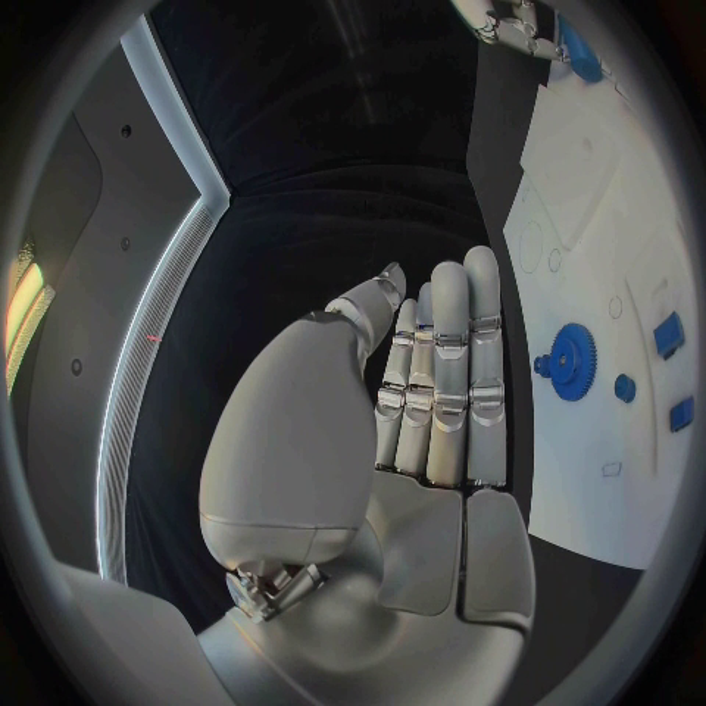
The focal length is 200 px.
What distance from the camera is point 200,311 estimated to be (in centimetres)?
90.0

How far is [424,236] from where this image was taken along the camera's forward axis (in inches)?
28.04

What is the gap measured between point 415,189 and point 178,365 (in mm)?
1402

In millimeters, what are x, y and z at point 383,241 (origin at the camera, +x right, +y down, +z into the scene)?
(110, -357, 743)

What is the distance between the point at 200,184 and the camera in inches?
43.08

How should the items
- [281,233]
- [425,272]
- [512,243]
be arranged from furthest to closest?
[281,233]
[425,272]
[512,243]

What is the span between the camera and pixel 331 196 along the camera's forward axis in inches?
36.70

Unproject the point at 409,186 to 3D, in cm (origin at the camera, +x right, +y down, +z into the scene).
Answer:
(26.7, -66.2, 82.9)

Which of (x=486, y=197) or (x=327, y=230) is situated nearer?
(x=486, y=197)

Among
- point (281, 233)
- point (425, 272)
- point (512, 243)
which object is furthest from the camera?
point (281, 233)

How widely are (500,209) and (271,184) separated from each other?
1486mm

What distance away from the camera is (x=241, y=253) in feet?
3.174

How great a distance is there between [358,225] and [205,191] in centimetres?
140.2

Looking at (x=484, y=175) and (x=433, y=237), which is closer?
(x=484, y=175)

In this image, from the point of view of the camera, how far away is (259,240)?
958 millimetres

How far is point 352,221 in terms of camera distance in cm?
82.3

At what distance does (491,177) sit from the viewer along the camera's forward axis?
0.978 feet

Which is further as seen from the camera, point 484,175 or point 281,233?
point 281,233

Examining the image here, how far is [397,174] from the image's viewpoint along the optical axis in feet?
2.884

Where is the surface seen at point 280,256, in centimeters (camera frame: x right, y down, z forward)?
(-35.3, -36.7, 86.0)

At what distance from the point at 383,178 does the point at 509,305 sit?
91.5 cm

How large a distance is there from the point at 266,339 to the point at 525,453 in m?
0.784

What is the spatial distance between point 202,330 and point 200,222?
859 mm
